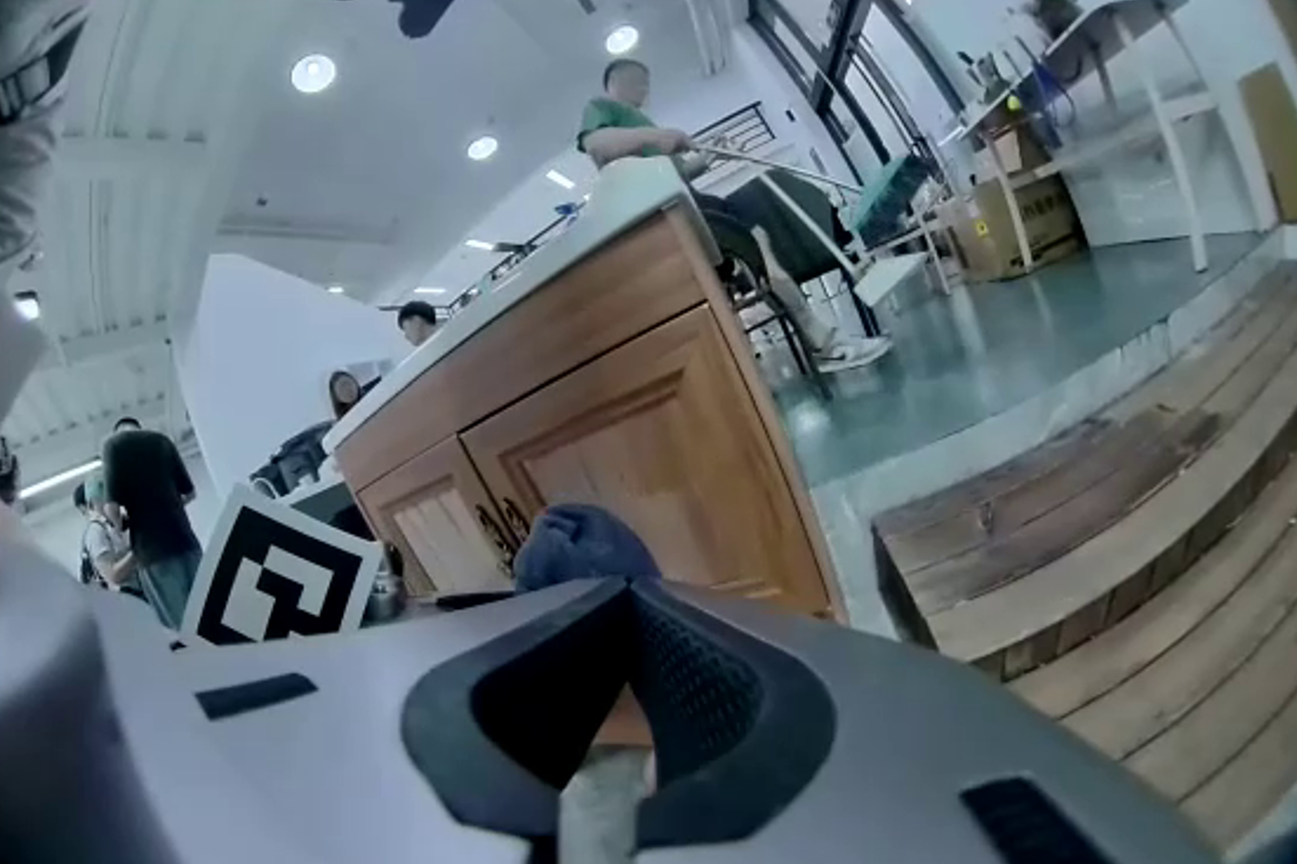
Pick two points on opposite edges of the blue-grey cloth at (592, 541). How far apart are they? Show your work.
Physical size ≈ 6.9 cm
Endpoints: (519, 551), (638, 536)
Size in pixels = sqrt((638 - 519)^2 + (551 - 536)^2) = 120 px
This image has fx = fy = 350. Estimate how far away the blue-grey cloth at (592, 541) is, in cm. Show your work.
Distance from the camera = focal length * physical size / size in pixels = 350 * 6.9 / 120 = 20.1 cm
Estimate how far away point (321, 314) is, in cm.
325.9
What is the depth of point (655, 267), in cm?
24.6
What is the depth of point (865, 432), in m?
0.739
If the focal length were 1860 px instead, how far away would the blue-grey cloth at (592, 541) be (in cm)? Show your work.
Distance from the camera = focal length * physical size / size in pixels = 1860 * 6.9 / 120 = 107.0 cm
